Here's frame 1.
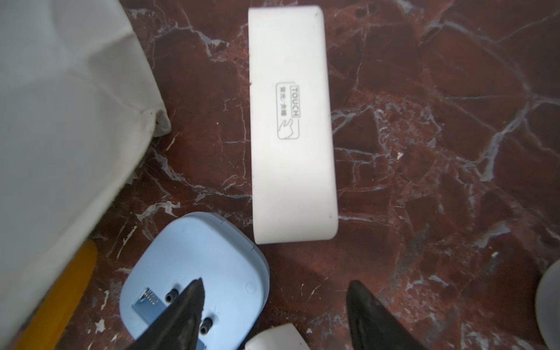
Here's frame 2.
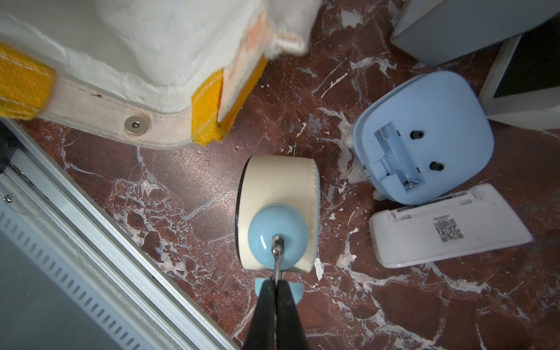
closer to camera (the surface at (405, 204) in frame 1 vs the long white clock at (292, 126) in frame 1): the long white clock at (292, 126) in frame 1
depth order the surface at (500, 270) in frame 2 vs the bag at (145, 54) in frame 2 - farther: the surface at (500, 270) in frame 2
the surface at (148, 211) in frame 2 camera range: 24 centimeters
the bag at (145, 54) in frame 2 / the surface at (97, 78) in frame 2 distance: 5 centimeters
